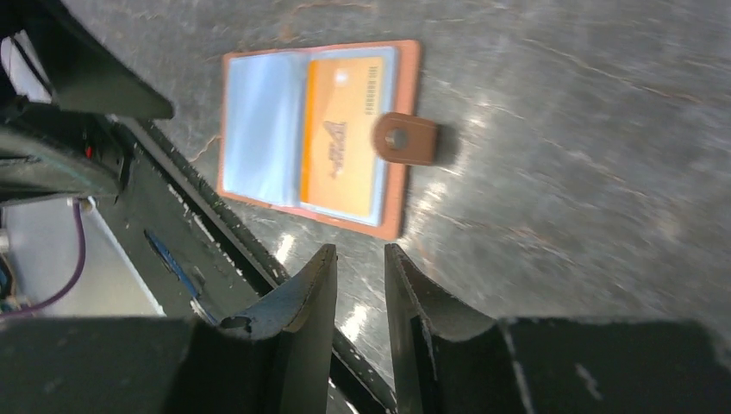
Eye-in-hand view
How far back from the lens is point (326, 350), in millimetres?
105 millimetres
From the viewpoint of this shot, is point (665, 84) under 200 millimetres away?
yes
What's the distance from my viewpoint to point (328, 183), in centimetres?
22.1 centimetres
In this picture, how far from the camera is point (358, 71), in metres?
0.203 metres
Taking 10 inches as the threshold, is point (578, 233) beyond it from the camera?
no
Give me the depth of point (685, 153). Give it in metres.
0.133 metres
